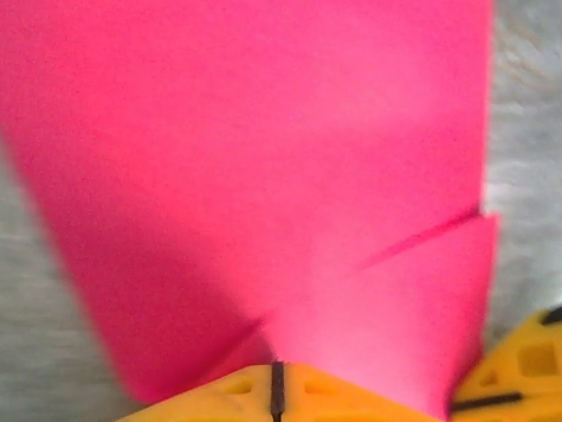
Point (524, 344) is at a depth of 13.2 centimeters.
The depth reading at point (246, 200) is 8.4 centimeters.
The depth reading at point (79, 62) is 6.4 centimeters.
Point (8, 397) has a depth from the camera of 6.6 centimeters.
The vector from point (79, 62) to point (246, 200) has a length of 3.5 centimeters.
